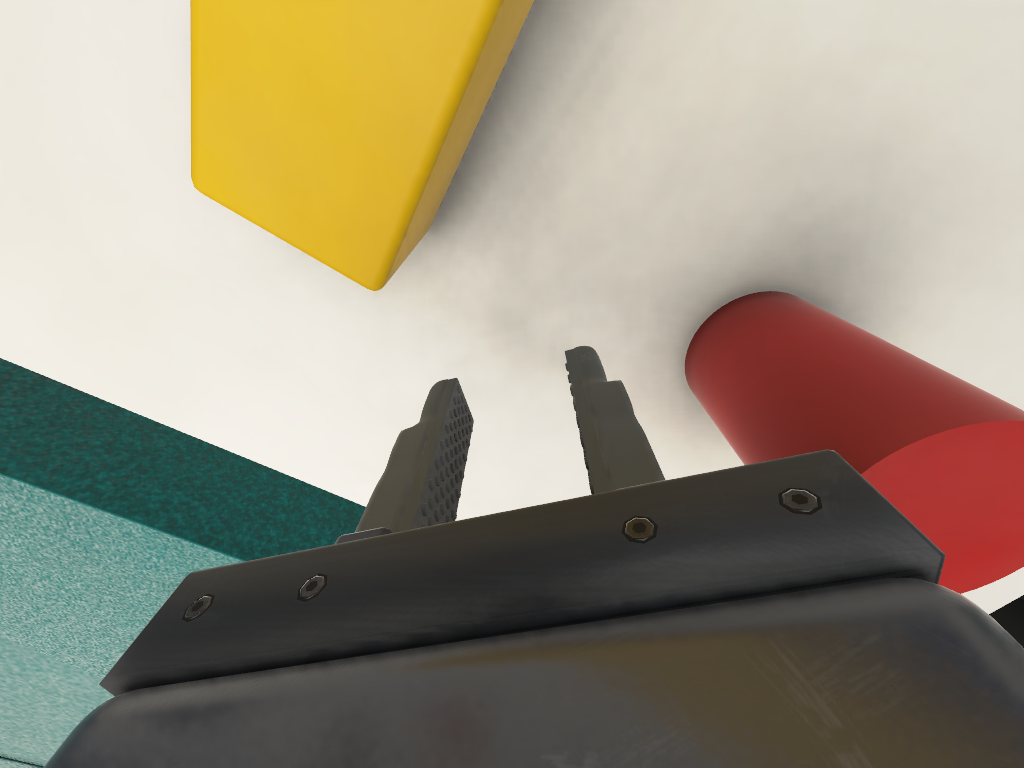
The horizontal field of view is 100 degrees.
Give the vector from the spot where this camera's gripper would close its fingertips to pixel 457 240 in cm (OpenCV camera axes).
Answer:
(-2.4, -5.9, 1.6)

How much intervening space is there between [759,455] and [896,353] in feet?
0.15

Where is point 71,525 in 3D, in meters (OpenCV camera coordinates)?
(-0.500, 0.161, 0.484)

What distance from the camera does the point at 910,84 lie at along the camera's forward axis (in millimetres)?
145

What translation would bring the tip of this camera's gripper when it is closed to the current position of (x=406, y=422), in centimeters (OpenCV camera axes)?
(-5.5, 1.8, 5.8)

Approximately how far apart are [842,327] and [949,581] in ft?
0.25

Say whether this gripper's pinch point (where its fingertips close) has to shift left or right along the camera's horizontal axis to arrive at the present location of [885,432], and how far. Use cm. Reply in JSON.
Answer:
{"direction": "right", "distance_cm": 8.5}

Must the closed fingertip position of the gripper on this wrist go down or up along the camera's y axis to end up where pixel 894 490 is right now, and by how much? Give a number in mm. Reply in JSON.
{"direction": "down", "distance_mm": 24}

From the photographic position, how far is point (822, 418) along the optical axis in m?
0.11

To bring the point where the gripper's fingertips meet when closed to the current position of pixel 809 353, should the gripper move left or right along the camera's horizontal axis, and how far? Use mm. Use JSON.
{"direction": "right", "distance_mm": 90}

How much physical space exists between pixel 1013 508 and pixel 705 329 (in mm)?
103

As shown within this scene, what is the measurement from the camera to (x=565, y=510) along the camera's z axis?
6.5 cm

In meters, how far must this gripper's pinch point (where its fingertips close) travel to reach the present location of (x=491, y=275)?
0.05

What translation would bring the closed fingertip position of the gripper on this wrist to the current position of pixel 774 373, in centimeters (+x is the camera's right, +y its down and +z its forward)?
(8.2, -0.4, -2.0)

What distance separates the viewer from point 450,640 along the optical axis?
0.177 feet

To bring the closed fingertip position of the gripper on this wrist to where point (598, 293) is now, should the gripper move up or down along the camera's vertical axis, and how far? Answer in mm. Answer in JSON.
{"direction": "up", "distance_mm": 40}

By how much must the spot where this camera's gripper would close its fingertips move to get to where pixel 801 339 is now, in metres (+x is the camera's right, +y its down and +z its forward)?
(0.093, -0.016, -0.017)

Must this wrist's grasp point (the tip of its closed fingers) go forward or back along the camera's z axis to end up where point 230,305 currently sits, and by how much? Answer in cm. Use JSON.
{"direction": "forward", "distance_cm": 3.2}

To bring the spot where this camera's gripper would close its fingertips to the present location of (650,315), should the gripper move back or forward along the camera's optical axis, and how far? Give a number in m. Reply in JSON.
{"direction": "forward", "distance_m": 0.029}

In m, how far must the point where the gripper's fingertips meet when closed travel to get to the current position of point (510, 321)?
0.04
